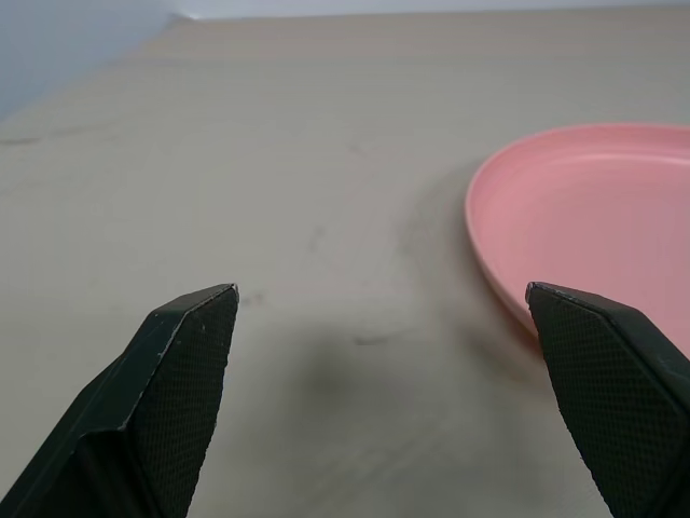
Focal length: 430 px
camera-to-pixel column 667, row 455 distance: 60 mm.
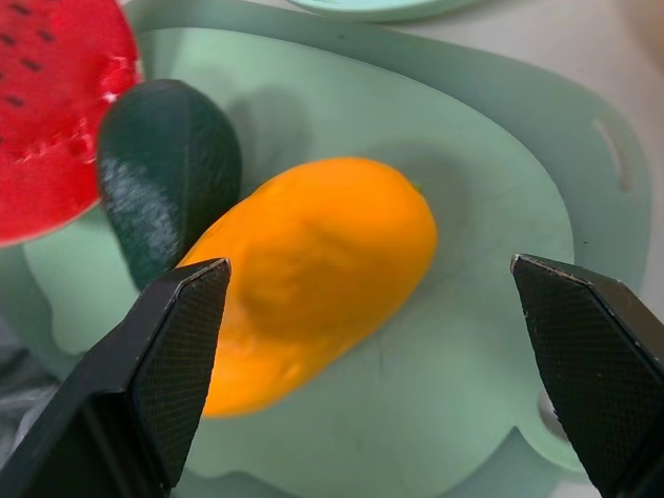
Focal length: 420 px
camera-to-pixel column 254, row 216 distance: 113 mm.
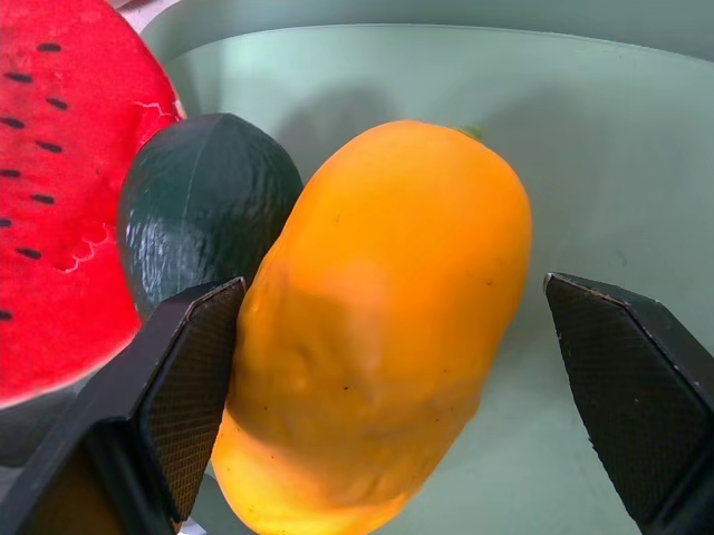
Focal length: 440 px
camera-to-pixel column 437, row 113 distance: 128 mm.
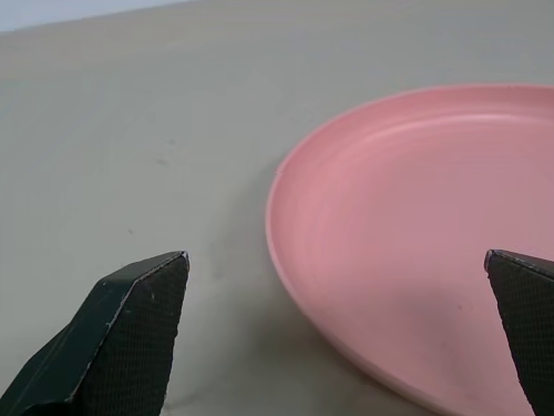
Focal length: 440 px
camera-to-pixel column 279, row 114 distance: 293 mm.
